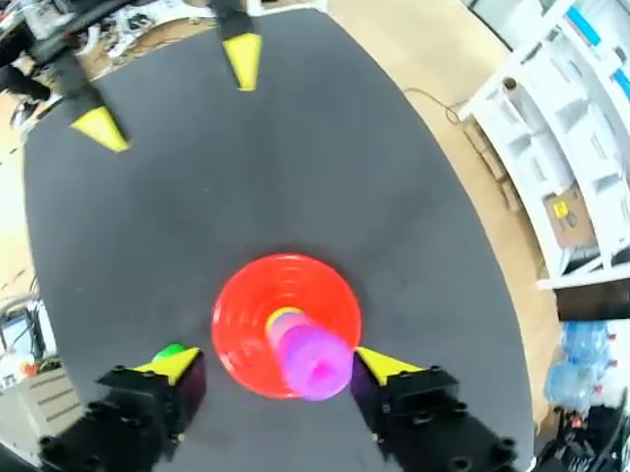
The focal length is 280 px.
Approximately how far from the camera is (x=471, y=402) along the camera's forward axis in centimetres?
32.5

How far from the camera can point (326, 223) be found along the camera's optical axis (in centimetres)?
34.6

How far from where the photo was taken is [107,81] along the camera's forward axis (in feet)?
1.13

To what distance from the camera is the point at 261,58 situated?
1.274ft

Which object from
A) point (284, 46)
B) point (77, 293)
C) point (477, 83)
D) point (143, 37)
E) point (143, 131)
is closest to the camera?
point (77, 293)

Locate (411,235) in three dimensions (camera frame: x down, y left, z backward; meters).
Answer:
(-0.002, -0.131, -0.361)

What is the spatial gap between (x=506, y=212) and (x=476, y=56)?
4.373 ft

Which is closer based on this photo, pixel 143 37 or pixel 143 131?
pixel 143 131

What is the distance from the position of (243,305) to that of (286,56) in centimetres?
39.5

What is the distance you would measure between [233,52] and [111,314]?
332 millimetres

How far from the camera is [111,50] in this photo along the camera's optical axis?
3.766 feet

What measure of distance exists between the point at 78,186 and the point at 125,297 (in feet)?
0.64

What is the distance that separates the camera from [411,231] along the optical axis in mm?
362

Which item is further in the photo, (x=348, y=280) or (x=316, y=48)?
(x=316, y=48)

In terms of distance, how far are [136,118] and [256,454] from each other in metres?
0.51

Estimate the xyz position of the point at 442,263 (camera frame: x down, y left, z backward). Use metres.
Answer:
(0.035, -0.178, -0.360)

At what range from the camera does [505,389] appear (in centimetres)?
33.7

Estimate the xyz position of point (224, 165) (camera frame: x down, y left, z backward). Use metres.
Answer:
(-0.093, 0.115, -0.342)

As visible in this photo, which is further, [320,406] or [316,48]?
[316,48]

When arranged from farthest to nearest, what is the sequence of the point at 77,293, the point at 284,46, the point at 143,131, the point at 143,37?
the point at 143,37 → the point at 284,46 → the point at 143,131 → the point at 77,293

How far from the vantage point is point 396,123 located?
396 millimetres

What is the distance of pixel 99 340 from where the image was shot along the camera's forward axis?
26.6 centimetres

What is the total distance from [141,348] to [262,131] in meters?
0.33
